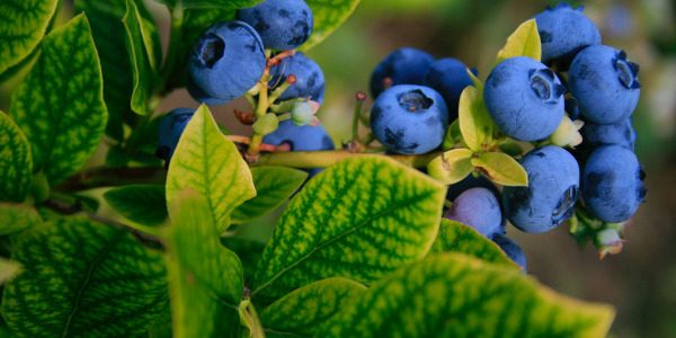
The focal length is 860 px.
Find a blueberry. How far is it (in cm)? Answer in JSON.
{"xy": [543, 190], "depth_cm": 14.9}
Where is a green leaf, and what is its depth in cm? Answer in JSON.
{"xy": [350, 225], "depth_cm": 13.4}
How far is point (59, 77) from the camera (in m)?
0.151
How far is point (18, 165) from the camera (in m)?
0.150
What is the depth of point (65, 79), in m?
0.151
